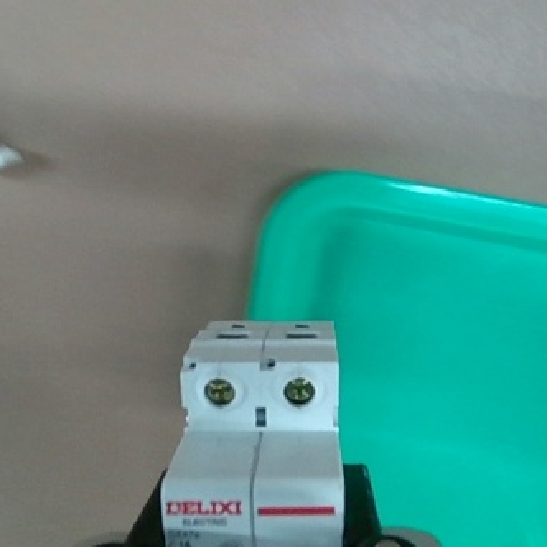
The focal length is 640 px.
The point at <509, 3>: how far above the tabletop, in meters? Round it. 0.00
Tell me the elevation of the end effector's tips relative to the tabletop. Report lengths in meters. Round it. 0.15
